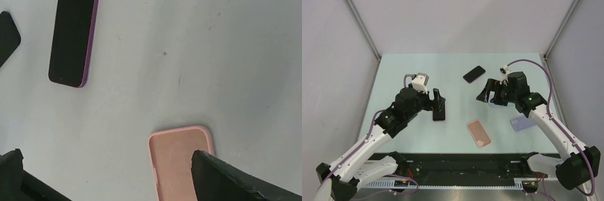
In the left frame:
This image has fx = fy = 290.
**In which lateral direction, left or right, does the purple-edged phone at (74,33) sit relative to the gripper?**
Left, that's it.

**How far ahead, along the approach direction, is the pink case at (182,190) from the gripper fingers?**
Estimated 7.1 cm.

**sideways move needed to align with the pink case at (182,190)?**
Something like 8.8 cm right.

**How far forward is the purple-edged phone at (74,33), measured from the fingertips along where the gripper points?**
Roughly 27.7 cm ahead of the tips.

